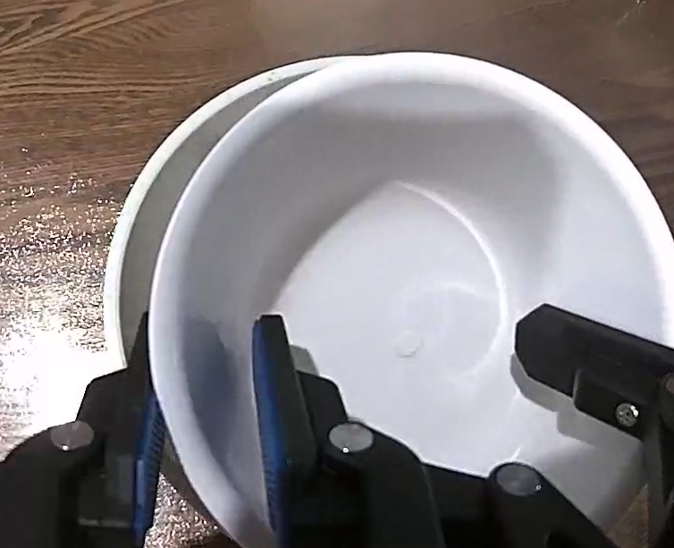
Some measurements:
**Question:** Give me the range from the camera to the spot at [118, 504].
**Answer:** That's 70 mm.

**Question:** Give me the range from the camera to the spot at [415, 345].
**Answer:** That's 146 mm.

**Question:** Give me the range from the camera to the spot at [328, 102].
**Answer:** That's 118 mm.

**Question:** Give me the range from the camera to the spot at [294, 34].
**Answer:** That's 234 mm.

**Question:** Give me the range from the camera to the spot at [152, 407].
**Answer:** That's 90 mm.

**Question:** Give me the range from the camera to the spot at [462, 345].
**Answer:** That's 147 mm.

